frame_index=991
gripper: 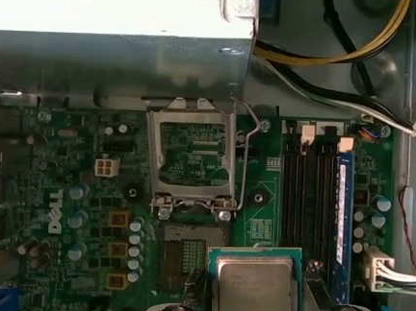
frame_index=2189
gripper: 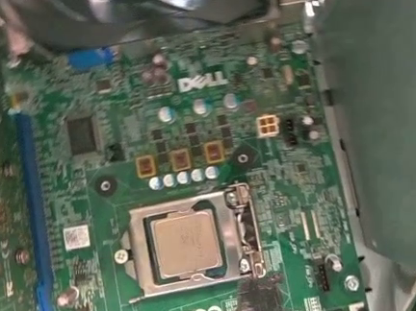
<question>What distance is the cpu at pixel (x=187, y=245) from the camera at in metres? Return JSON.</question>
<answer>{"result_m": 0.199}</answer>
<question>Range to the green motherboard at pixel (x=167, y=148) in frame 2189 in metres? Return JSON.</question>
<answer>{"result_m": 0.207}</answer>
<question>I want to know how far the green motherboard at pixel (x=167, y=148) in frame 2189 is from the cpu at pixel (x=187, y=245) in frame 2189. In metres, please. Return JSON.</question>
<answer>{"result_m": 0.052}</answer>
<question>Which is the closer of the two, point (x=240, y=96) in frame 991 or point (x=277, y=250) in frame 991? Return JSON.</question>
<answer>{"result": "point (x=277, y=250) in frame 991"}</answer>
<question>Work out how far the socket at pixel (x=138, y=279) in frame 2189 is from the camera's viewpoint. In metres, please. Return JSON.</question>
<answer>{"result_m": 0.204}</answer>
